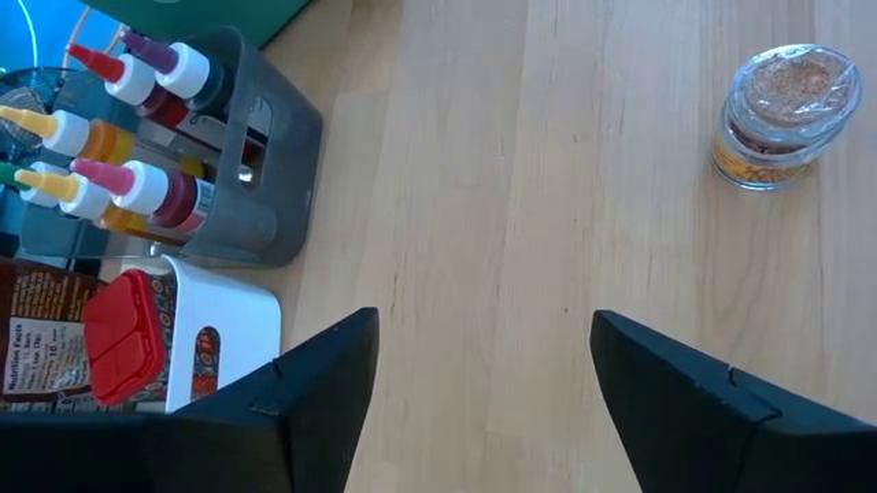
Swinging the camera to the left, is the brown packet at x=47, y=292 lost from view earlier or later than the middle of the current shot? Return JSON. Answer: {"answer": "later"}
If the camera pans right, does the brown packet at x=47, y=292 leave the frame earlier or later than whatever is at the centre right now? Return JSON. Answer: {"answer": "earlier"}
